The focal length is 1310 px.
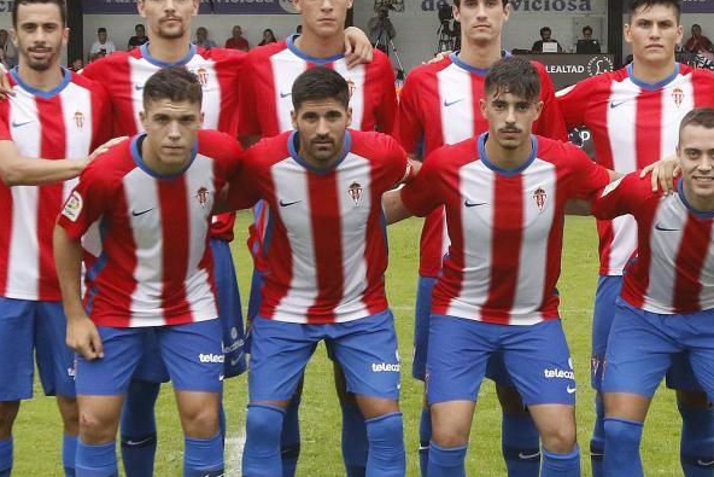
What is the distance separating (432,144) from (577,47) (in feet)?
68.8

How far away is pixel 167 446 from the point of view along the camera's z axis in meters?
7.33

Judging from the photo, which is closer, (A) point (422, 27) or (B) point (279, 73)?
(B) point (279, 73)

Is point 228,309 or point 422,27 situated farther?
point 422,27

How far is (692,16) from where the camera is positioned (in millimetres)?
27110

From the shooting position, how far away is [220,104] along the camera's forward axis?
5580 mm

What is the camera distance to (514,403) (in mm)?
5266

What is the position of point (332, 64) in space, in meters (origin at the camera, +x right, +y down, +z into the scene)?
(-0.10, -0.73, 5.56)

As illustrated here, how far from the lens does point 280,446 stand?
17.1 feet

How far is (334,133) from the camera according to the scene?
15.7ft

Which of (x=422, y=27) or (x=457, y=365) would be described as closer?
(x=457, y=365)

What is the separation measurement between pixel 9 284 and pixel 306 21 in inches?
63.4

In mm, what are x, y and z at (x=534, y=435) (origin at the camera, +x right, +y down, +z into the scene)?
(716, 793, 5241)

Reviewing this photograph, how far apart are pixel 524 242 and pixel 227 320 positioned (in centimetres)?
133

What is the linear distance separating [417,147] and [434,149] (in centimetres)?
17

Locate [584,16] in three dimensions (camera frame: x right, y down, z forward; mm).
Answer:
(4705, -4597, 27047)

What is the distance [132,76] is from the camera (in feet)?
18.0

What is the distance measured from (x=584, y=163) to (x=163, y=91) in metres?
1.59

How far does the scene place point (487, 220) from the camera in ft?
16.3

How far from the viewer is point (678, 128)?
532 cm

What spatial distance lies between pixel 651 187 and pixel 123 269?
201cm
